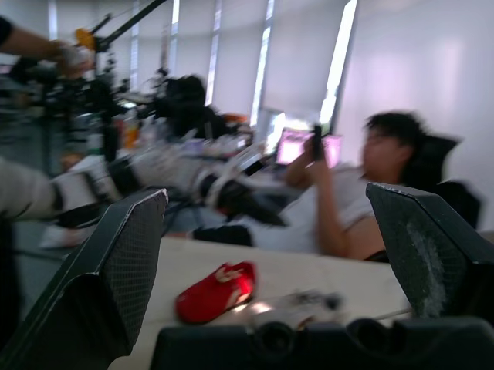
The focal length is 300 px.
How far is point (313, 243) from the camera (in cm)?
95.1
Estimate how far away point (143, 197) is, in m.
0.086
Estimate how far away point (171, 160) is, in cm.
45.4
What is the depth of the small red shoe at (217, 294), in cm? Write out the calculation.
Physical span ≈ 6.4 cm
Edges: (208, 276), (226, 311)
Span in pixels = √((226 - 208)² + (311 - 276)²) = 39 px
Depth = focal length × physical span / span in pixels = 300 × 6.4 / 39 = 49.2 cm
